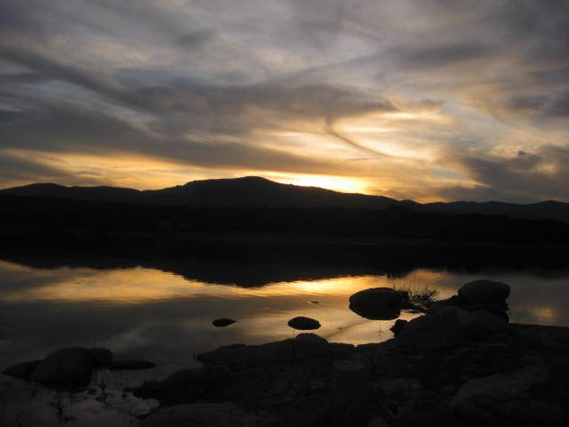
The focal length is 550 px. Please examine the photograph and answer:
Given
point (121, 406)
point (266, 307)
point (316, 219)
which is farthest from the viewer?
point (316, 219)

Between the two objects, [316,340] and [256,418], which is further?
[316,340]

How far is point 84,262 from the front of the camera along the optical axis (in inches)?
1222

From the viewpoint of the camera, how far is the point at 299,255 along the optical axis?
4125 centimetres

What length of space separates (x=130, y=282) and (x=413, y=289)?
1244 centimetres

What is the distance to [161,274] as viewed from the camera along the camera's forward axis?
27266 mm

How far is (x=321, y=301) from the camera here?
20562 millimetres

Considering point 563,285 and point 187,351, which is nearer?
point 187,351

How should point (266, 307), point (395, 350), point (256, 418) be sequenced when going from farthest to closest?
point (266, 307), point (395, 350), point (256, 418)

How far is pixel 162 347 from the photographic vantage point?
12797 millimetres

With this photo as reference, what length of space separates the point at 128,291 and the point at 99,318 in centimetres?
551

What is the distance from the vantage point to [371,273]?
1233 inches

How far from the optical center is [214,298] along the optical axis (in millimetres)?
20641

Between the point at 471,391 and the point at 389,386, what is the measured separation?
1964 mm

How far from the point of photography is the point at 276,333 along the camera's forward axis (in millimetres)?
14617

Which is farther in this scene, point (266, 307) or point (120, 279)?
point (120, 279)

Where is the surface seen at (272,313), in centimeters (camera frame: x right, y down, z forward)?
(-38, 323, 1773)

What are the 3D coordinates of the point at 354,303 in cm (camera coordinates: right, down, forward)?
(249, 319, 1944)

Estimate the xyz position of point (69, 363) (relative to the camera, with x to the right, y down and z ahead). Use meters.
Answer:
(-4.00, 2.80, 10.21)

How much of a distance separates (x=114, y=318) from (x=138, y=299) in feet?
11.8

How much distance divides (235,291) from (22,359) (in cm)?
1138

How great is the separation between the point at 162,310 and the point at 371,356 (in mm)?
8484

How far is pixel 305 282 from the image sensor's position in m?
25.9
